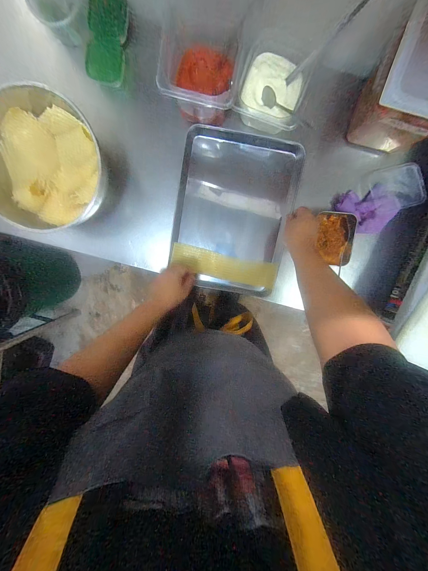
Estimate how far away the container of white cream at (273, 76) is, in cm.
48.4
